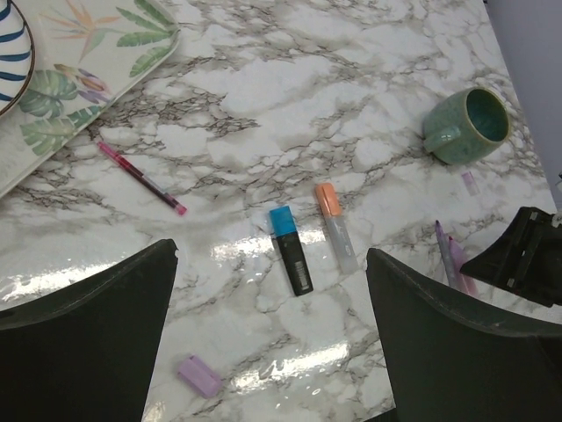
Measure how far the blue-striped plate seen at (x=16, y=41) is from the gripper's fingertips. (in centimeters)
roughly 37.6 centimeters

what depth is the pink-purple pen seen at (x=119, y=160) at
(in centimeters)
roughly 36.2 centimeters

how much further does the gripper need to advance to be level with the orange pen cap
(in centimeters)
roughly 21.6 centimeters

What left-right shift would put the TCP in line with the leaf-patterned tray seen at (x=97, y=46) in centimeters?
left by 20.4 centimeters

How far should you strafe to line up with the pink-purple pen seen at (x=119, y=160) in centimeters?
left by 16.6 centimeters

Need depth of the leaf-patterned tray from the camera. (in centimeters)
roughly 38.4 centimeters

